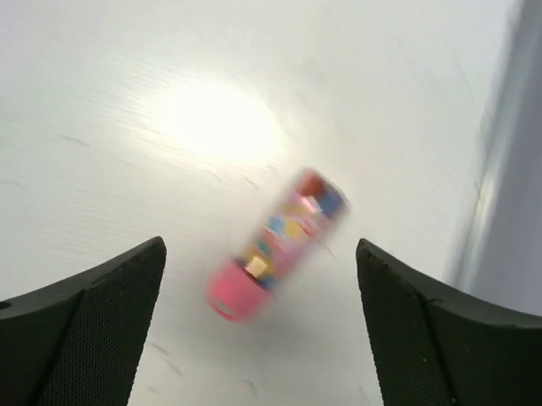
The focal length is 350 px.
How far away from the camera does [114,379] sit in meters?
0.102

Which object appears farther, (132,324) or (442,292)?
(132,324)

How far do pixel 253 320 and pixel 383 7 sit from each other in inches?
12.00

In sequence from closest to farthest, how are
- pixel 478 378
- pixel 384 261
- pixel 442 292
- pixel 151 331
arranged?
pixel 478 378 → pixel 442 292 → pixel 384 261 → pixel 151 331

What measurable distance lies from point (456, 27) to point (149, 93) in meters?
0.284

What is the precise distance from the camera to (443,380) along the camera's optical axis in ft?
0.235

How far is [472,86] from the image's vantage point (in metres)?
0.317

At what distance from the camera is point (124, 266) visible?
11.0 centimetres

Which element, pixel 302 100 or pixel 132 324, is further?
pixel 302 100

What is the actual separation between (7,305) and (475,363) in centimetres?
9.8

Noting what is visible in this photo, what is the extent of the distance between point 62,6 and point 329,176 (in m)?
0.273

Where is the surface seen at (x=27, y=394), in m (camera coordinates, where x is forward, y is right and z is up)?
(0.068, -0.048, -0.038)

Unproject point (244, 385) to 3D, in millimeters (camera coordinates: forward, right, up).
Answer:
(304, -24, -161)

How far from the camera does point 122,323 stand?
108mm

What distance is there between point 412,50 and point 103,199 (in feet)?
1.000

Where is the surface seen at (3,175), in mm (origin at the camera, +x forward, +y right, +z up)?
(295, -228, 24)

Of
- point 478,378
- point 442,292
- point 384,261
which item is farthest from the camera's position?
point 384,261

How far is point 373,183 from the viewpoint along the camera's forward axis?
1.020 feet

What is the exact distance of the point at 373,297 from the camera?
121 millimetres

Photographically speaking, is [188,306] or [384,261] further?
[188,306]

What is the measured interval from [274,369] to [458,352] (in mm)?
269

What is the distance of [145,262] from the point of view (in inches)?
5.00

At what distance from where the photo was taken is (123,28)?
301 mm
